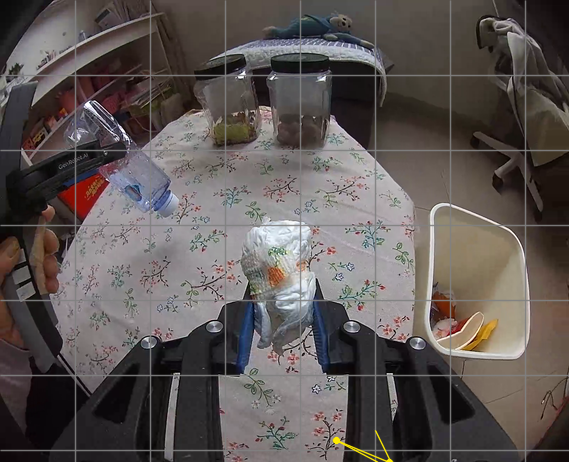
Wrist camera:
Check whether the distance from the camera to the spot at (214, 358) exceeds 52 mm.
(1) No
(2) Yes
(2) Yes
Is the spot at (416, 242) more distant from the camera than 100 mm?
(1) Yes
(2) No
(1) Yes
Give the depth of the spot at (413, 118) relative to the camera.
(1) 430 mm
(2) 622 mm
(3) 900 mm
(3) 900 mm
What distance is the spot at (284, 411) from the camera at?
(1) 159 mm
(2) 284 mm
(1) 159 mm
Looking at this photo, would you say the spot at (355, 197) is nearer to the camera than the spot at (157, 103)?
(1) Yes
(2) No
(1) Yes
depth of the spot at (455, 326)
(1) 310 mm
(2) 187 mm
(1) 310 mm
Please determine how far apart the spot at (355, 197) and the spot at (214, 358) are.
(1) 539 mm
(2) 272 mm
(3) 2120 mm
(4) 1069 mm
(2) 272 mm
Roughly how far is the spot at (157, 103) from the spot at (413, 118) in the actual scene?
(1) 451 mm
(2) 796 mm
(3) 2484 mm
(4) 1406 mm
(4) 1406 mm
